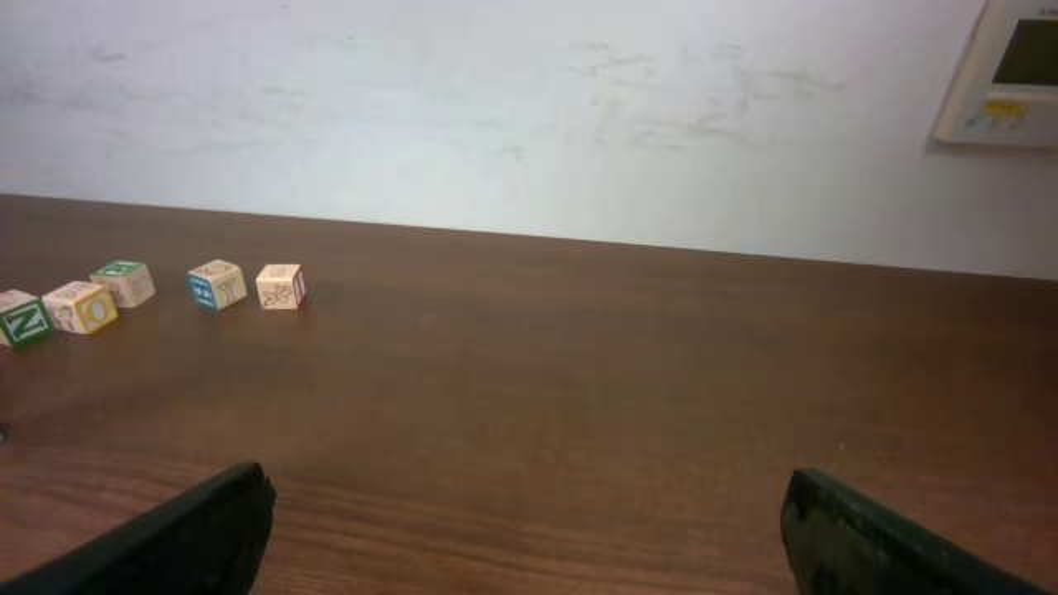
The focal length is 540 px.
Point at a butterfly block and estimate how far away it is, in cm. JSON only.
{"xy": [281, 280], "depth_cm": 45.6}
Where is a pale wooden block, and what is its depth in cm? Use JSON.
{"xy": [123, 275], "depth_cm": 45.1}
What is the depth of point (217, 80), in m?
0.587
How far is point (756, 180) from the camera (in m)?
0.565
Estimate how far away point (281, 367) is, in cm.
39.6
